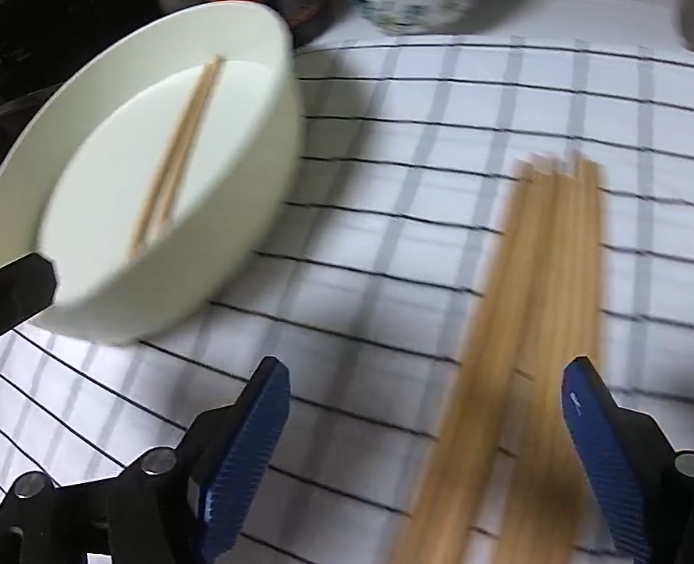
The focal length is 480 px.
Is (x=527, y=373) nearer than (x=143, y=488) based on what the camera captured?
No

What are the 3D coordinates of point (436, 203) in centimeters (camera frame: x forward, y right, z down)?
(27.5, 5.2, -4.6)

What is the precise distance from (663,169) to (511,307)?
0.133m

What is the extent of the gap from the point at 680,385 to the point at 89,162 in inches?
18.37

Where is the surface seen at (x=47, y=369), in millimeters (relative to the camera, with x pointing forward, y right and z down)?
(307, -229, 67)

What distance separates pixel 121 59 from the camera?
1.242ft

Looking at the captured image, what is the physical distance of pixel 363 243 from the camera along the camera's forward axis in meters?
0.277

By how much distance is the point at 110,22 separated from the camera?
0.443 meters

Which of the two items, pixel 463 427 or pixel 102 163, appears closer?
pixel 463 427

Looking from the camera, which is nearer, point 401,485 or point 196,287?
point 401,485

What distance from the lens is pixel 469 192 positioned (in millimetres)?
272

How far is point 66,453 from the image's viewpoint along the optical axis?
0.885ft

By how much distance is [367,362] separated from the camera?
0.242 metres

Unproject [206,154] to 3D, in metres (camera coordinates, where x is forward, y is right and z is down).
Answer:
(0.326, -0.103, -0.089)

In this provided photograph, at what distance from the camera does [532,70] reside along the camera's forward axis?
28.9 centimetres

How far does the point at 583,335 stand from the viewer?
0.685 feet

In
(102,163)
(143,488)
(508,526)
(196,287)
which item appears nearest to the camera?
(143,488)

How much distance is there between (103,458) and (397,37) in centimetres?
36.9

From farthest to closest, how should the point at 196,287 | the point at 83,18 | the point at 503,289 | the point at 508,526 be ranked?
the point at 83,18 → the point at 196,287 → the point at 503,289 → the point at 508,526

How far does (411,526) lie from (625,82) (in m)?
0.298

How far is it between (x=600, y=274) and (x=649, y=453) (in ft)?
0.566

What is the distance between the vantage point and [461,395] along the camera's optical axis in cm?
21.7

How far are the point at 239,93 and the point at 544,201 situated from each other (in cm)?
24.4
